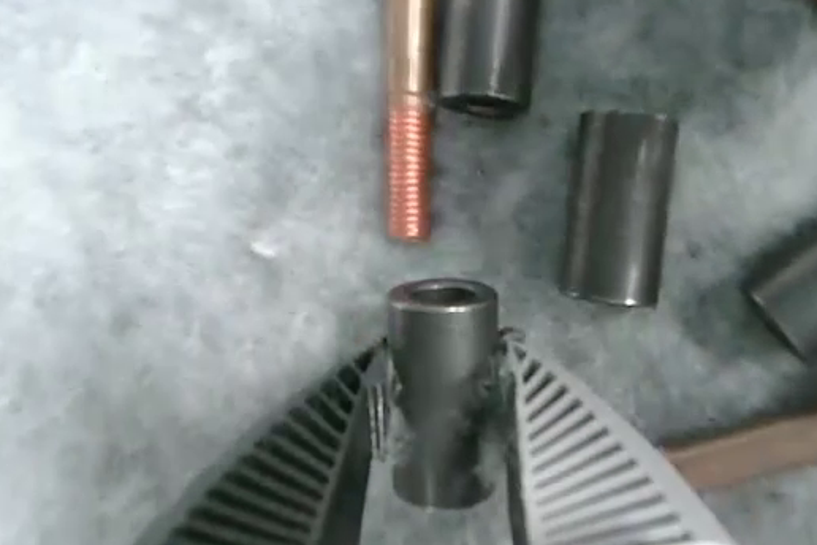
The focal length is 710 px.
(1) How wide does the short black sleeve near [440, 392] measure?
Solution: 1.7 cm
(2) Let me check the distance from the copper bolt near [406, 57] to the short black sleeve near [440, 392].
Solution: 6.5 cm
(3) how big is the short black sleeve near [440, 392] lengthwise
Solution: 3.9 cm
